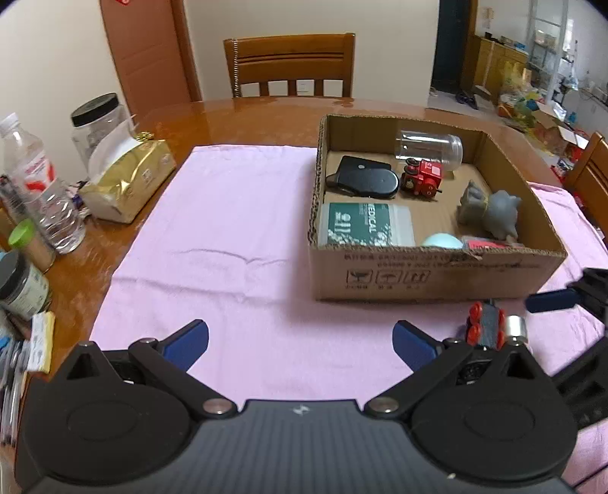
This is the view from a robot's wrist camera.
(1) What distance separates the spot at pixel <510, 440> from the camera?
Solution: 0.037 meters
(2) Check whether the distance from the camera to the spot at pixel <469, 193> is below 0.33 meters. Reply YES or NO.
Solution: YES
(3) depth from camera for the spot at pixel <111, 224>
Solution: 0.343 meters
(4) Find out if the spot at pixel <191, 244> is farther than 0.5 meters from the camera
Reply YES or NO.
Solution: NO
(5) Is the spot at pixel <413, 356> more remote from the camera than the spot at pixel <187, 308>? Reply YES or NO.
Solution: NO
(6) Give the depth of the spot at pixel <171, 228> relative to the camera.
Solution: 0.325 meters
